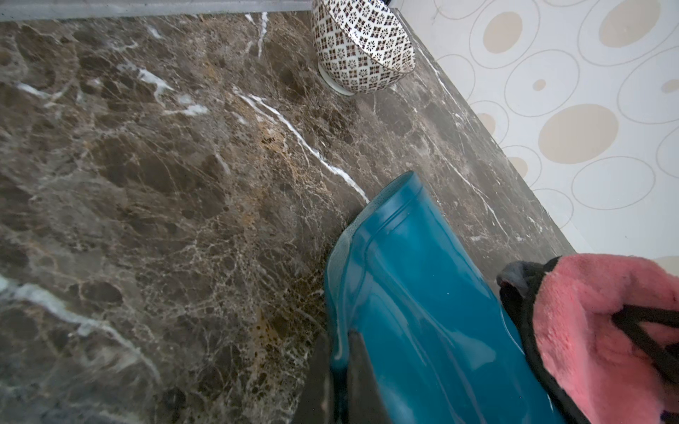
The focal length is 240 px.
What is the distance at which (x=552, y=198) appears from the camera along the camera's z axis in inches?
20.06

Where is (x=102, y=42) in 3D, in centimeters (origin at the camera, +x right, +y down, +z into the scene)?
(-14.9, -10.1, 15.1)

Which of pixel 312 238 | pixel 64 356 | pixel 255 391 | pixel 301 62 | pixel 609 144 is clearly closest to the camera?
pixel 64 356

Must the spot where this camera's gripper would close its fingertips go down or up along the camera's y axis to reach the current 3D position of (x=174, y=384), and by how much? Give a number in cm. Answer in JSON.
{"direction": "down", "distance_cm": 2.5}

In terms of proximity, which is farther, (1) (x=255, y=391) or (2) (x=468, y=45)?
(2) (x=468, y=45)

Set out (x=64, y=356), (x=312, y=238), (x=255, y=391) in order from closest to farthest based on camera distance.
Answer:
(x=64, y=356) → (x=255, y=391) → (x=312, y=238)

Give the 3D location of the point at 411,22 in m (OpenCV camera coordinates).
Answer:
(0.155, -0.367, 0.492)

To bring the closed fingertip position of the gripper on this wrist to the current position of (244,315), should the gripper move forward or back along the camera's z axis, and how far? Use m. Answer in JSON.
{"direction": "forward", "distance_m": 0.041}

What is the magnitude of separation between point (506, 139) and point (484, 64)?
14.8 centimetres

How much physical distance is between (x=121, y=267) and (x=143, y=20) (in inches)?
6.61

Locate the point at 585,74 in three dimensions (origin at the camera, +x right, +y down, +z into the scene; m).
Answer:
(0.417, -0.216, 0.398)

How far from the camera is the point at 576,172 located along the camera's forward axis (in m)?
0.467

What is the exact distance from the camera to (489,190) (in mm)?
378

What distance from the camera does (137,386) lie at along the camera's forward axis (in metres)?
0.105

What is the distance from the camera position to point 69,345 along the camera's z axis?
0.324 feet

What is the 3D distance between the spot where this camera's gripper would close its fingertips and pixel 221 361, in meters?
0.070

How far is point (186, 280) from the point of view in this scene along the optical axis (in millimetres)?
128

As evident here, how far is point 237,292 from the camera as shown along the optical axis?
138mm

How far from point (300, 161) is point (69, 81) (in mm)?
139

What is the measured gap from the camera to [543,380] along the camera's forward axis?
0.572 feet

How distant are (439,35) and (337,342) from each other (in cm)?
58.3

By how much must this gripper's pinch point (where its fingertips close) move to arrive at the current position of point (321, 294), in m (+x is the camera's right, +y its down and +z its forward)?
(-0.010, 0.004, 0.069)

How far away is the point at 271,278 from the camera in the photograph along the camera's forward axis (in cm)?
15.1

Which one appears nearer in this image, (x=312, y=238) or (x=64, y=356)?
(x=64, y=356)

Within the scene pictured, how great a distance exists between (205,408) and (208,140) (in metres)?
0.145

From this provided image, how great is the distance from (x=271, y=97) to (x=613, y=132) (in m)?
0.578

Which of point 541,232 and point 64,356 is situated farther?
point 541,232
